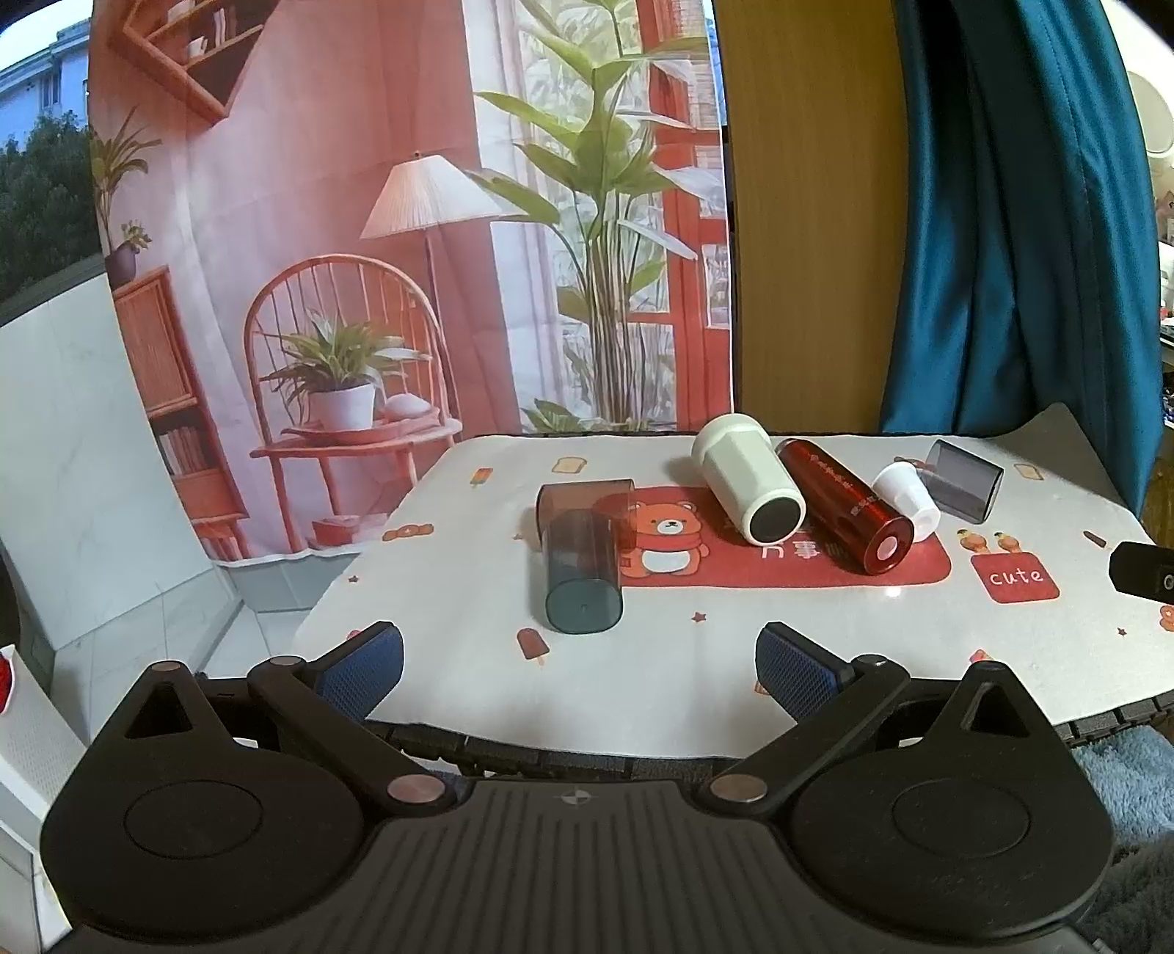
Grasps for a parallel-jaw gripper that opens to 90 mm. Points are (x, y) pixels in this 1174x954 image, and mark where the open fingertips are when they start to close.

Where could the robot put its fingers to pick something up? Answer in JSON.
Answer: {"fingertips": [[533, 558], [628, 556]]}

